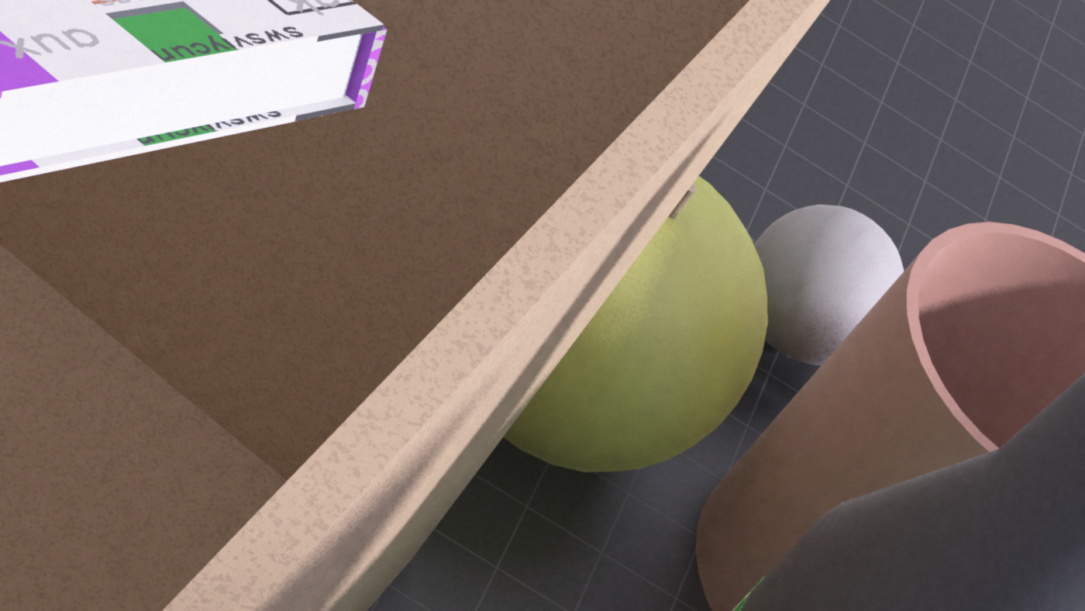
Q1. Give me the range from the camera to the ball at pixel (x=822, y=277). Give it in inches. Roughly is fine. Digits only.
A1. 26

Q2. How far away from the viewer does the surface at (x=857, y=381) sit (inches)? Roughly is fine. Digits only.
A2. 23

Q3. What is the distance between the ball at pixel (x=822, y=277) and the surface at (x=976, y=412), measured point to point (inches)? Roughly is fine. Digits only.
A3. 2

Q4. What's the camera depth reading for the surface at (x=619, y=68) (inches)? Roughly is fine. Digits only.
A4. 19

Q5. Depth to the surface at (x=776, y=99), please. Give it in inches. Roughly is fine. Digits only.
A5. 30

